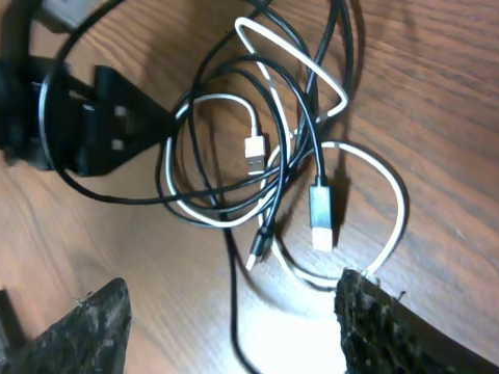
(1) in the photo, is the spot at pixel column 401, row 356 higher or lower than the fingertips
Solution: The spot at pixel column 401, row 356 is lower in the photo.
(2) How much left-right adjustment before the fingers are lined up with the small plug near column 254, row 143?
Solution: About 20 millimeters to the right, I think.
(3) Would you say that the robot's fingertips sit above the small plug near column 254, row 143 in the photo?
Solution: No.
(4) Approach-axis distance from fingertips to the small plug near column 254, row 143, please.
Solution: 160 millimeters more.
